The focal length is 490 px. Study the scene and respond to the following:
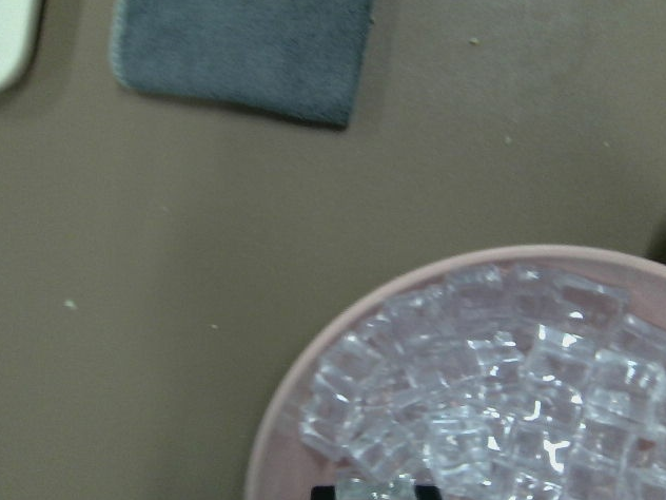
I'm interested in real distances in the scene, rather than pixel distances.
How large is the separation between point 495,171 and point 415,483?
150mm

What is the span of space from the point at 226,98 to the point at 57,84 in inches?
3.89

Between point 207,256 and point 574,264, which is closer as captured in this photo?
point 574,264

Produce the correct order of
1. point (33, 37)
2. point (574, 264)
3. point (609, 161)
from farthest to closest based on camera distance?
point (33, 37) → point (609, 161) → point (574, 264)

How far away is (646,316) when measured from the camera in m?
0.183

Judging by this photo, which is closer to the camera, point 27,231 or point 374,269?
point 374,269

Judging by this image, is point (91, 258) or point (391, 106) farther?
point (91, 258)

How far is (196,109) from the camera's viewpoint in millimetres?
257

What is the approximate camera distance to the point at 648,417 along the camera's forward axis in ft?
0.632

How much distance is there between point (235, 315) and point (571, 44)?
0.717ft

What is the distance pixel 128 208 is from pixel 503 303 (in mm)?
200

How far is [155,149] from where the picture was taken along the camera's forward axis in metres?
0.262

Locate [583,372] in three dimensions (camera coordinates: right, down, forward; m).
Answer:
(0.100, 0.049, 0.194)

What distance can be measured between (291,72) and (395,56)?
0.053 m

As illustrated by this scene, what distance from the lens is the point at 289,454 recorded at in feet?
0.634

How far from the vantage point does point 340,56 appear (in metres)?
0.236

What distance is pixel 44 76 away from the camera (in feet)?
0.867

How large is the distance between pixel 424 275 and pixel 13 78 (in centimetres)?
24.1

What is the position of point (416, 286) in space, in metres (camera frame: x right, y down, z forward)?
(0.033, 0.014, 0.190)

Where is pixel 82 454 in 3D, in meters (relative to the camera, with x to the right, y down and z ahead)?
(-0.148, 0.121, 0.288)

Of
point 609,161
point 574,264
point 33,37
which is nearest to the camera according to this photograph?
point 574,264

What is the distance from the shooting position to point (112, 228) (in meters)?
0.270

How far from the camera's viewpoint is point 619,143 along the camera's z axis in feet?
0.774
